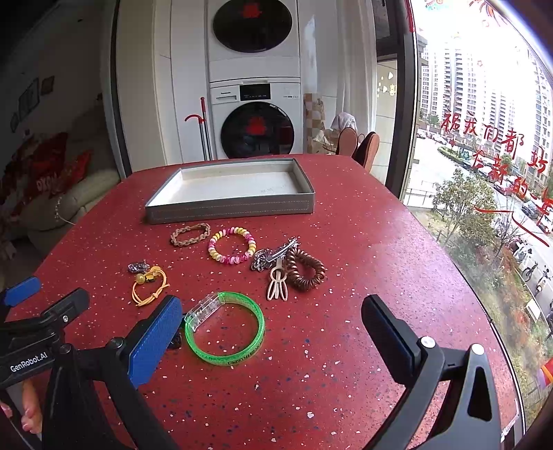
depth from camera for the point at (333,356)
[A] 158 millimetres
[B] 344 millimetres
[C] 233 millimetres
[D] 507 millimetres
A
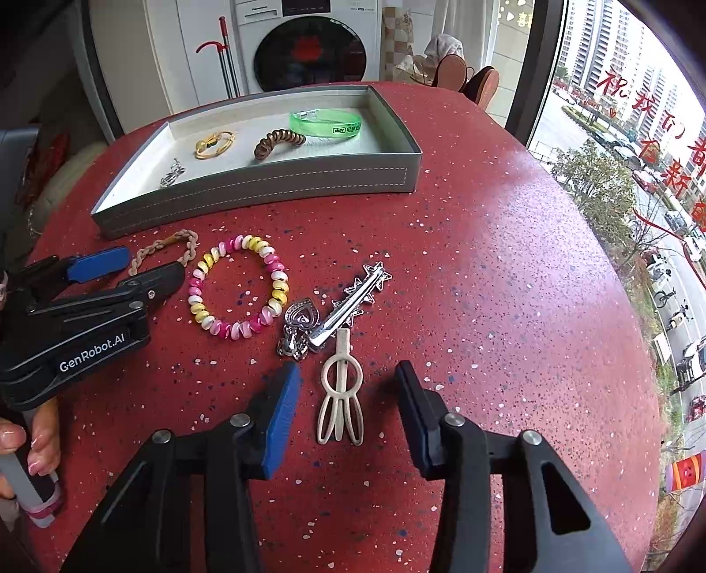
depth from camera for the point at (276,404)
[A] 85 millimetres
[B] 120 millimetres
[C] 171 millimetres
A
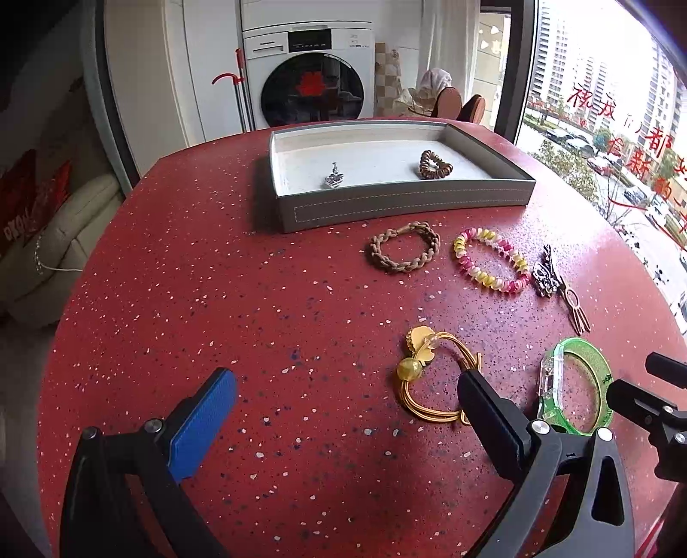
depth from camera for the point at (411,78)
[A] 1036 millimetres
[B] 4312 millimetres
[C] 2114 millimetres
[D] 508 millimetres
A
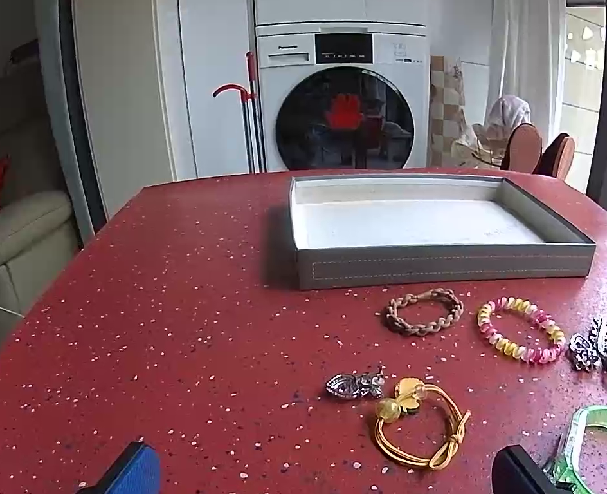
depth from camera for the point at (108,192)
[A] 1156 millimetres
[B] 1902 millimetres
A
